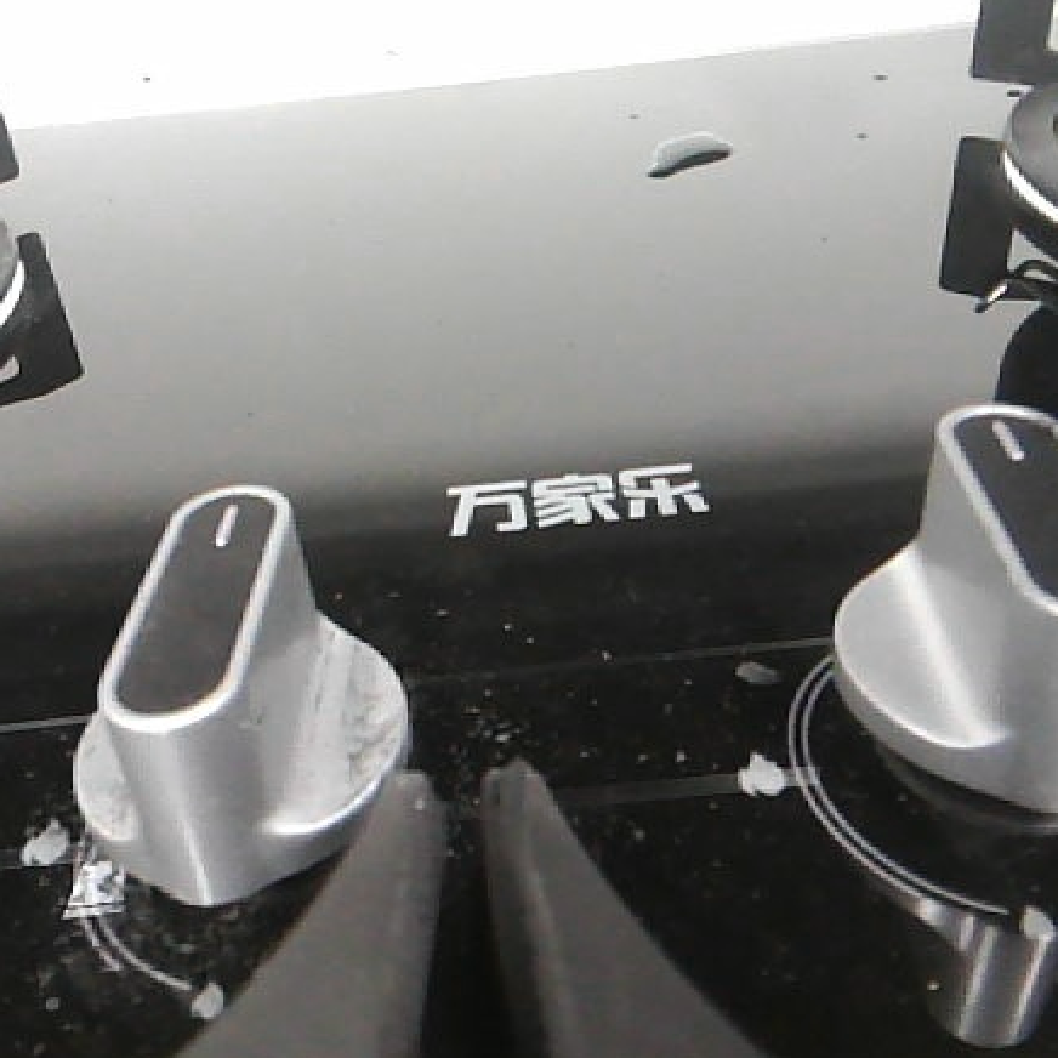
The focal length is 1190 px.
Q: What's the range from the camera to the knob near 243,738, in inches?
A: 5.4 in.
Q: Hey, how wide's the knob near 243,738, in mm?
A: 39 mm.
